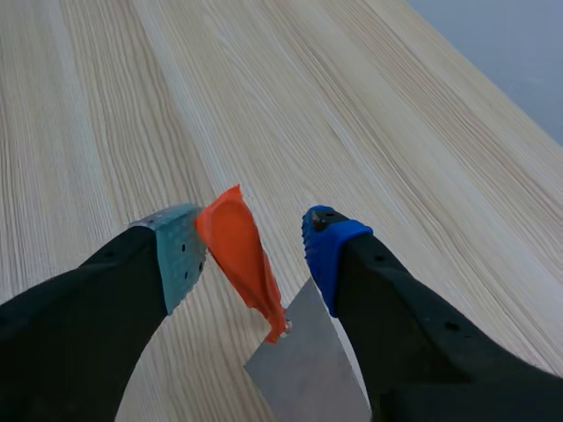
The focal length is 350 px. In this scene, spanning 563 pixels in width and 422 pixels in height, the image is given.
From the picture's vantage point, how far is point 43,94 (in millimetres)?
325

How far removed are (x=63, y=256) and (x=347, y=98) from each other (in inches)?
12.35

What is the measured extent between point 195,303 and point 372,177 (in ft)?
0.651

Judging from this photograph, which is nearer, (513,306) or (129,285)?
(129,285)

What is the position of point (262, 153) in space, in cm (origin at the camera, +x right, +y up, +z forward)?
(-2.3, 5.3, 32.9)

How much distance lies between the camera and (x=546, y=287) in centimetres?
29.8

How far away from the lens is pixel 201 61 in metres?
0.385

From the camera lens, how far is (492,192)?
0.348m

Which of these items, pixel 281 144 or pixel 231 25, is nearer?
pixel 281 144

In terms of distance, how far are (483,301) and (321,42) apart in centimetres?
35.0

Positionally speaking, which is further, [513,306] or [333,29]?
[333,29]

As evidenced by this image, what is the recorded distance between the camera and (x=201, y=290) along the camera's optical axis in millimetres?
252

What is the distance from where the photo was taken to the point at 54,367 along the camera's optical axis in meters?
0.053

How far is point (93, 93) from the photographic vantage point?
0.336 m

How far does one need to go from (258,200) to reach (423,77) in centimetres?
28.5

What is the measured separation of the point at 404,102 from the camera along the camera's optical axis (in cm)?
40.1

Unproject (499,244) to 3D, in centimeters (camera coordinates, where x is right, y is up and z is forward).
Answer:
(19.6, -3.3, 31.4)

